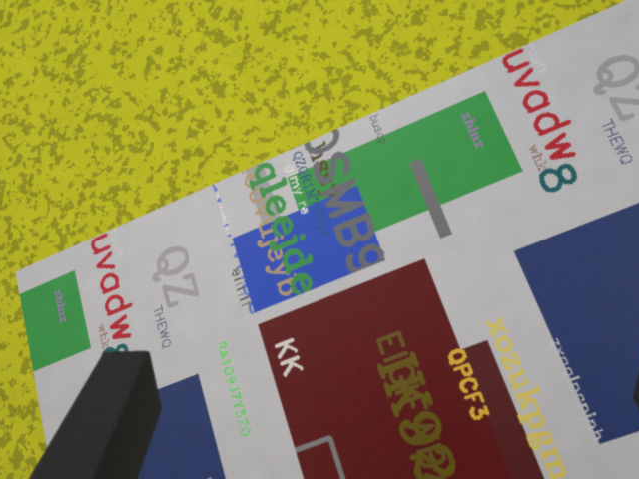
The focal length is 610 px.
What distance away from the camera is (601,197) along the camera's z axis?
0.694 ft

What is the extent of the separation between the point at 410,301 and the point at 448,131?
0.067 metres

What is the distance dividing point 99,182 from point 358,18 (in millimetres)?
134

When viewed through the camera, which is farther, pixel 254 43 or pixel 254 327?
pixel 254 43

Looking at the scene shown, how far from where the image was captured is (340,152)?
24.4 centimetres

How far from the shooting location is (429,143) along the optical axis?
0.234 metres

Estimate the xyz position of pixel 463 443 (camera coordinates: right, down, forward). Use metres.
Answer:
(0.049, 0.070, 0.207)

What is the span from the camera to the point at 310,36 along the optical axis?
260mm

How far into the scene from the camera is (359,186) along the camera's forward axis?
0.238 m

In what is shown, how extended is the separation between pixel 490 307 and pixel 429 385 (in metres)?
0.035

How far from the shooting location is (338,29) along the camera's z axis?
0.256 meters

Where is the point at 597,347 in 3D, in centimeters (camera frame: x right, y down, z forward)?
(9.3, 3.6, 20.2)

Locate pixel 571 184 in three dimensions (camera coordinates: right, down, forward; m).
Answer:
(0.090, -0.020, 0.215)

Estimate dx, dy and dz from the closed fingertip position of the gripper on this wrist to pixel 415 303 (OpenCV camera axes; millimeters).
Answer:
(20, -4, 99)

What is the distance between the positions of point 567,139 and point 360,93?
0.082 meters

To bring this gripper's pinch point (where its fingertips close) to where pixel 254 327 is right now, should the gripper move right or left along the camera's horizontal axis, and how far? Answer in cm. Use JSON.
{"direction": "left", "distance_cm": 4.1}

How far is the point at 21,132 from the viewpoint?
294 mm

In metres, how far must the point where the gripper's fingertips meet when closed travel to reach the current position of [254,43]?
0.188

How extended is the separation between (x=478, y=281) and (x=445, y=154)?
50mm

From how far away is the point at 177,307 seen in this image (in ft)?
0.819

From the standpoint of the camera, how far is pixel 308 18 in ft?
0.859

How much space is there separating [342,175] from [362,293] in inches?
1.89
